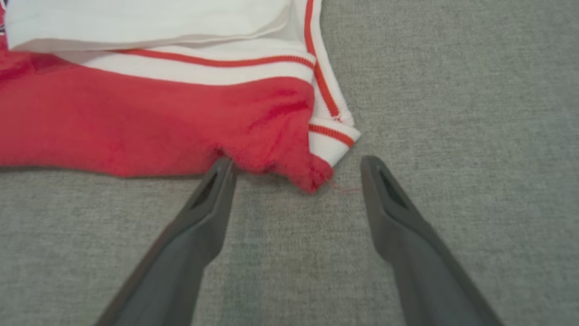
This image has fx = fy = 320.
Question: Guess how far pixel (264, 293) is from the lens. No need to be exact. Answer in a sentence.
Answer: Measured from the camera, pixel (264, 293) is 4 in away.

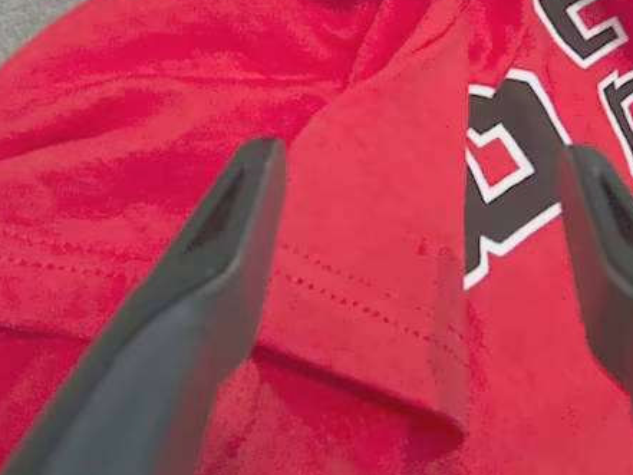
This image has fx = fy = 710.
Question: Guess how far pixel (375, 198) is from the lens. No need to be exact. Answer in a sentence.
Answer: Measured from the camera, pixel (375, 198) is 5 in away.

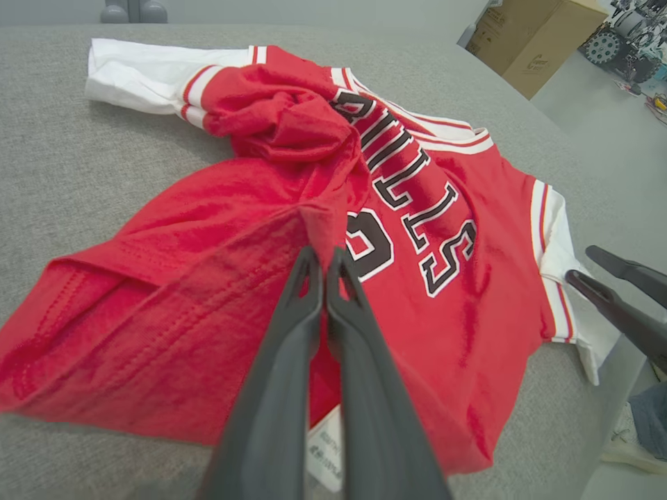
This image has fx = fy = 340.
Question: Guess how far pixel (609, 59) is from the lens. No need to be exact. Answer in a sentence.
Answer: Measured from the camera, pixel (609, 59) is 77 in away.

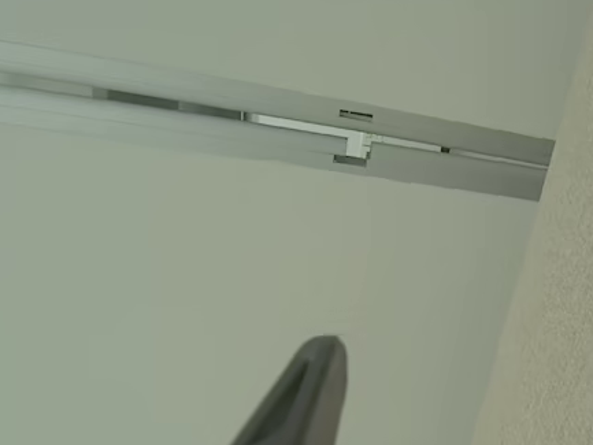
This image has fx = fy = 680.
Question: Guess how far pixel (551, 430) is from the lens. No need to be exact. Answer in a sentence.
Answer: Measured from the camera, pixel (551, 430) is 12 in away.

